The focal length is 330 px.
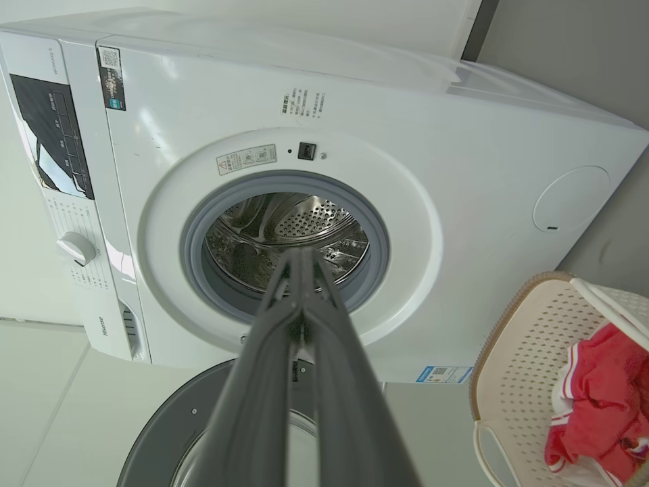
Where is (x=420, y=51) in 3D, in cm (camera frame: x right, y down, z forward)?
(25.1, -51.0, 90.0)

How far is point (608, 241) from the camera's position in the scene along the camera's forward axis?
546 mm

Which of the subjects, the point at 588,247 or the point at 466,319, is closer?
the point at 588,247

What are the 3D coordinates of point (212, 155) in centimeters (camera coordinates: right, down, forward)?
(-14.7, -11.6, 42.7)

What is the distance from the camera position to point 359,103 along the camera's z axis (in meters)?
0.39

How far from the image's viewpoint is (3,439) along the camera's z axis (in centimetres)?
99.0

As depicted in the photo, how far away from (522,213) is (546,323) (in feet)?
0.57

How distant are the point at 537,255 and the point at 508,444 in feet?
0.98

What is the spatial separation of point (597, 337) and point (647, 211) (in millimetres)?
194

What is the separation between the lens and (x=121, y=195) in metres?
0.43

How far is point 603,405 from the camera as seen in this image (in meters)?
0.43

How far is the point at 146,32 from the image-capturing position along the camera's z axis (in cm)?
41.0

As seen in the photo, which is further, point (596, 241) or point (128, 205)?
point (596, 241)

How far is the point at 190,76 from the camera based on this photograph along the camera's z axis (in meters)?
0.35

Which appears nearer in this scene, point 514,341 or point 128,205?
point 128,205

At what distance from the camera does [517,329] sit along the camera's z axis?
1.785 ft

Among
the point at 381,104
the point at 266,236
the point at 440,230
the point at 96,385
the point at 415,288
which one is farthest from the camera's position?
the point at 96,385

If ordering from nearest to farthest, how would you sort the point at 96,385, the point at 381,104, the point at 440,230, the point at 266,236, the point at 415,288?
the point at 381,104
the point at 440,230
the point at 415,288
the point at 266,236
the point at 96,385

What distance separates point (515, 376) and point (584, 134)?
0.39m

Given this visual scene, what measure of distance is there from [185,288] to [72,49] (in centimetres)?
37.9

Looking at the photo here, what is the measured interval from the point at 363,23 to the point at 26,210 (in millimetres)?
1217

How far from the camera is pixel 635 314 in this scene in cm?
36.7

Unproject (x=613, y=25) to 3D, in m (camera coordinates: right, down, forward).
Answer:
(0.471, -0.355, 0.556)
